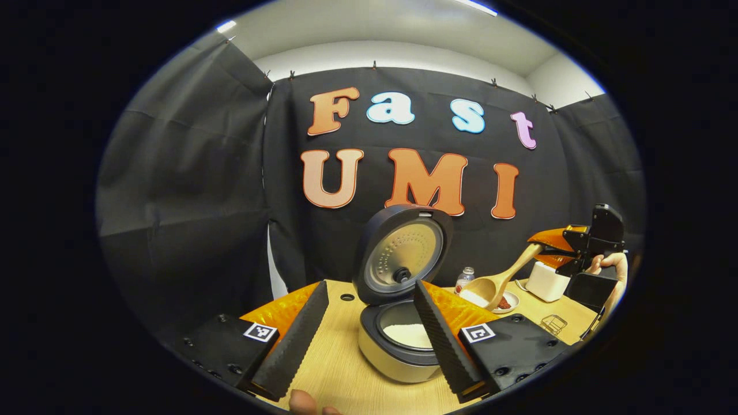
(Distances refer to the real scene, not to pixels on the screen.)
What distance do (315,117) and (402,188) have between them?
2.023ft

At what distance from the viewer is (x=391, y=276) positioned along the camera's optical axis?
0.369 metres

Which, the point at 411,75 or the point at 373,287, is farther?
the point at 411,75

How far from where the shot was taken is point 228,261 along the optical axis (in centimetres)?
59.9

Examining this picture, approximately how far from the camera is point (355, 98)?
0.786 meters

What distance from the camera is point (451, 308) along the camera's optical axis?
9.2 centimetres

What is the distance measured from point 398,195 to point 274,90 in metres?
1.091

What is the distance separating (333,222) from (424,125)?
0.683 meters

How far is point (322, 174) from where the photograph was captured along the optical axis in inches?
33.29

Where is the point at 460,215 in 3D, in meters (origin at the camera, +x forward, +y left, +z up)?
(0.754, -0.410, -0.025)

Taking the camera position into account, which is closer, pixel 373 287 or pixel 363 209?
pixel 373 287

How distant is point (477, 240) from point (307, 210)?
0.858 metres

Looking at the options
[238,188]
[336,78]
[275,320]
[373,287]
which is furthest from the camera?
[336,78]

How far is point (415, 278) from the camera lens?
40.3 cm

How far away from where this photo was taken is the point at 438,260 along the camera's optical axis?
0.407 metres

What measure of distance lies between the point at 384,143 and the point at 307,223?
0.596m

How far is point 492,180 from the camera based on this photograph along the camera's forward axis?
723 millimetres

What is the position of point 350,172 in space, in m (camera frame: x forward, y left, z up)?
(0.811, 0.080, 0.199)

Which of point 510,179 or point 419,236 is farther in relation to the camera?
point 510,179

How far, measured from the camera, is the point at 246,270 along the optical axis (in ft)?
2.347

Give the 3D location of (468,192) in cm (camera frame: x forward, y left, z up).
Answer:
(74.1, -44.9, 9.3)

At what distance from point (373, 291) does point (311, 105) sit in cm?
101.0

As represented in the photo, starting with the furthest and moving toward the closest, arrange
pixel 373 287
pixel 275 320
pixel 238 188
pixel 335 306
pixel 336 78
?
pixel 336 78 → pixel 238 188 → pixel 335 306 → pixel 373 287 → pixel 275 320
